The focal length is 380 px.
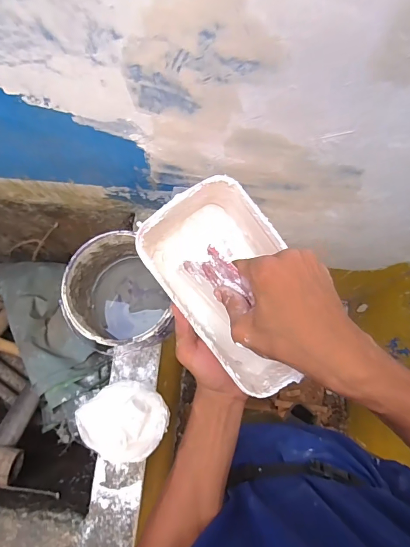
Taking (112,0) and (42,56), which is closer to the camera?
(112,0)

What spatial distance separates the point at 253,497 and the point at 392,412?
9.80 inches

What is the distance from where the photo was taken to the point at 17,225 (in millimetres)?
1098

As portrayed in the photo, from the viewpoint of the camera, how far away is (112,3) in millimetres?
373

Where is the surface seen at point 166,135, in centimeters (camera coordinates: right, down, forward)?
(-5.5, -20.0, 56.4)

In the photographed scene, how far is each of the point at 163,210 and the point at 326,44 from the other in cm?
23.8

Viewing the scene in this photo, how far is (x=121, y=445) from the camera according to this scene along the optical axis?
2.238 feet

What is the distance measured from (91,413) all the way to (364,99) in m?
0.664

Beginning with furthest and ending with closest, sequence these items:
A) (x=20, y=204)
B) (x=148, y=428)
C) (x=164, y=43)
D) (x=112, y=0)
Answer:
(x=20, y=204) → (x=148, y=428) → (x=164, y=43) → (x=112, y=0)

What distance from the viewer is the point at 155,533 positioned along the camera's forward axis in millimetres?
367

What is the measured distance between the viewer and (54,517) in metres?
0.711

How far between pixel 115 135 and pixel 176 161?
0.102 m

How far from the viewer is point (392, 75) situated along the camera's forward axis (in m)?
0.406

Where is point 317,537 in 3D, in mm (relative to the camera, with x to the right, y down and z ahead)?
(101, 237, 326)

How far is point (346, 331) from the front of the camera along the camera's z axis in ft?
0.876

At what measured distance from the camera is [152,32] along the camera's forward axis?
39.5cm

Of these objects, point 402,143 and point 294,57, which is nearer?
point 294,57

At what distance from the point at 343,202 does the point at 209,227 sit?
38.8cm

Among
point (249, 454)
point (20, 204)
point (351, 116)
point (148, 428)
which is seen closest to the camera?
point (351, 116)

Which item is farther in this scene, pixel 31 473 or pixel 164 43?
pixel 31 473

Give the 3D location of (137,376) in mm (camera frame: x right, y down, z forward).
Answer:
(-135, 207, 756)

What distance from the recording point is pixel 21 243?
121.6 centimetres

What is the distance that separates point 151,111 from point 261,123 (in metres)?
0.146
